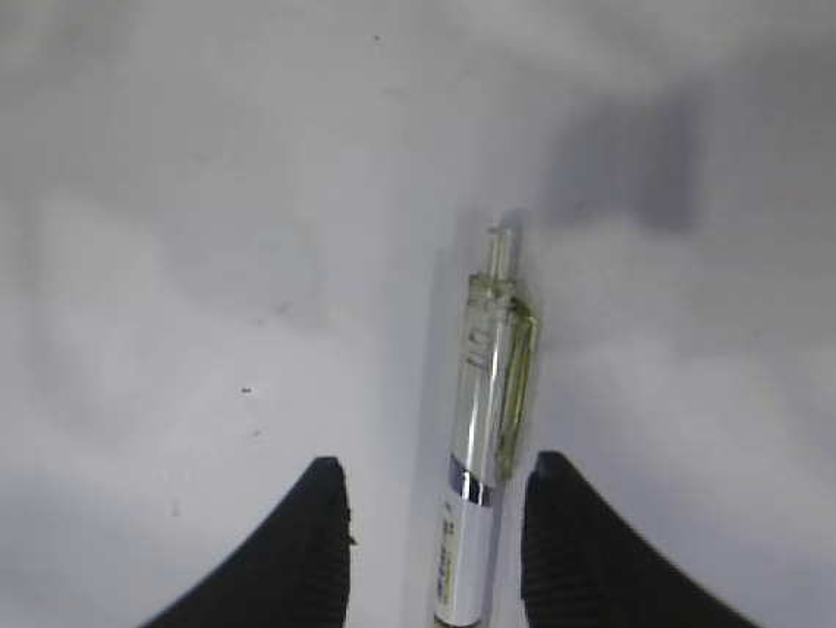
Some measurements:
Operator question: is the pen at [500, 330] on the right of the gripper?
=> yes
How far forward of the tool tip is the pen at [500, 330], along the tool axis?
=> 0.042 m along the approach axis.
